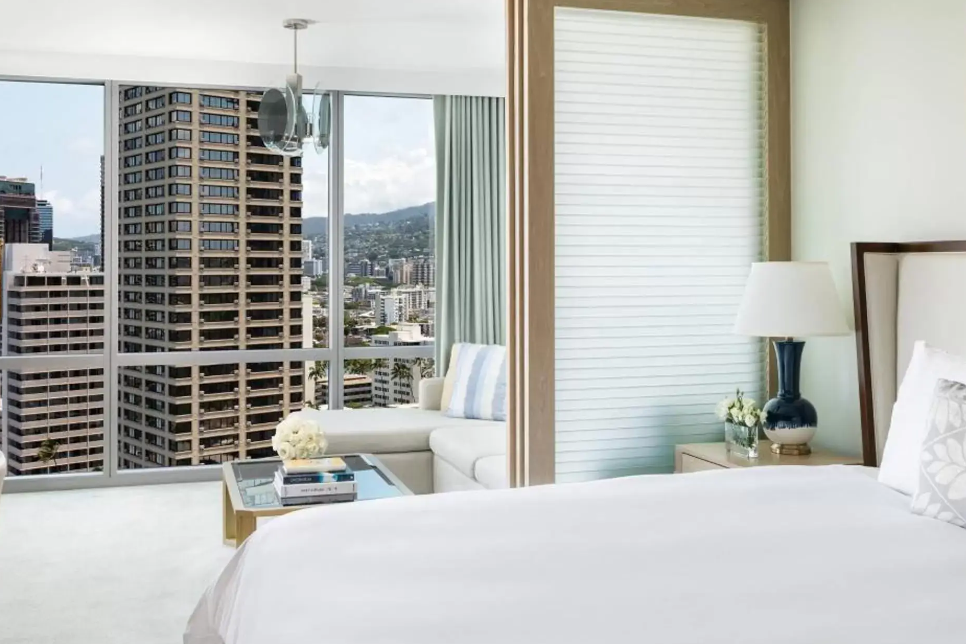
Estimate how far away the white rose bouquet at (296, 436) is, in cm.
438.7
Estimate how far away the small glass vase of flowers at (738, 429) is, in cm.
386.3
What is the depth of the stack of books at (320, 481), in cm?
410.5
